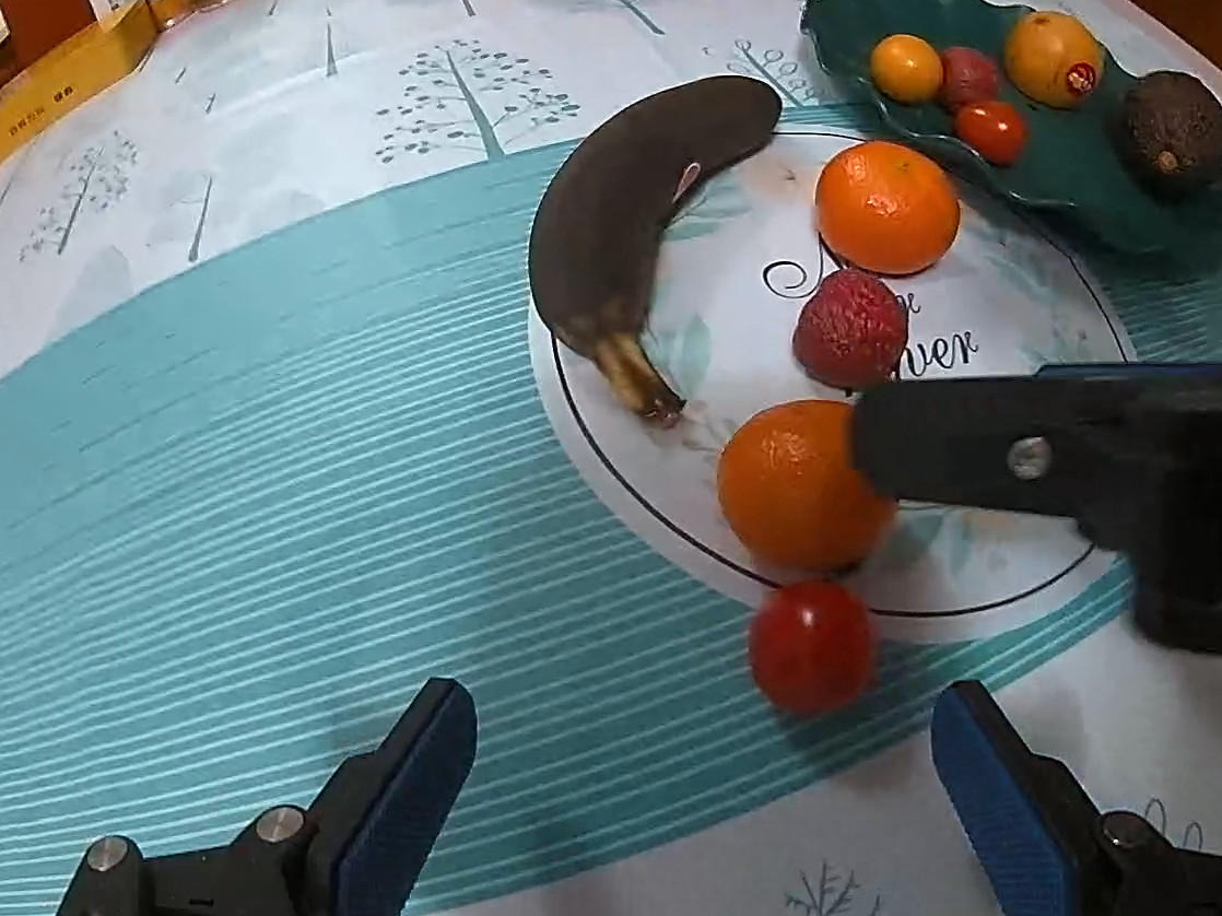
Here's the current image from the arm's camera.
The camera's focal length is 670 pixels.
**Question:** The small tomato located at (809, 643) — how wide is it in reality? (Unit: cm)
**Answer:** Roughly 2.6 cm.

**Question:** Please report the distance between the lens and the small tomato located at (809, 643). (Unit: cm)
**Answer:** Roughly 12.6 cm.

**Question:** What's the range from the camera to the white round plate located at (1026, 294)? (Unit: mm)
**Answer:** Roughly 206 mm.

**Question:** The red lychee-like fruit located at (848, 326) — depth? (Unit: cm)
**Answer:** Roughly 15.8 cm.

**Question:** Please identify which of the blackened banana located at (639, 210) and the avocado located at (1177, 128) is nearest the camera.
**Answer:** The blackened banana.

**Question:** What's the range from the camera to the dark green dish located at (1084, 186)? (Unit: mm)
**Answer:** Roughly 235 mm.

